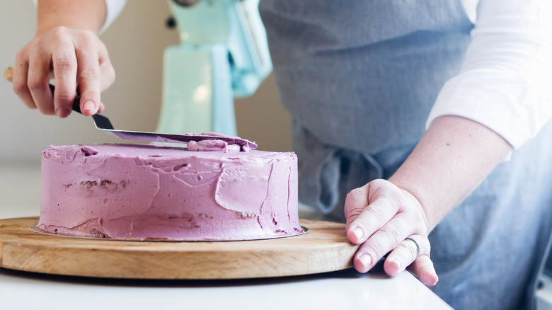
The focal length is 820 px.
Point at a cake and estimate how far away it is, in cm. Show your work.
Pixel: (168, 192)
Edges: (41, 190), (296, 194)
Apparent span = sqrt((296 - 41)^2 + (194 - 190)^2) = 255 px
Actual span ≈ 19.7 cm
Distance = focal length * actual span / apparent span = 820 * 19.7 / 255 = 63.3 cm
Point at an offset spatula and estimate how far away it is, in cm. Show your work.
Pixel: (150, 136)
Edges: (3, 75), (256, 147)
Apparent span = sqrt((256 - 3)^2 + (147 - 75)^2) = 263 px
Actual span ≈ 22.4 cm
Distance = focal length * actual span / apparent span = 820 * 22.4 / 263 = 69.8 cm
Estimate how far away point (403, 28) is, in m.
0.88
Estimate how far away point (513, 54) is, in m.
0.75
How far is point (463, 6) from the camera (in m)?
0.86
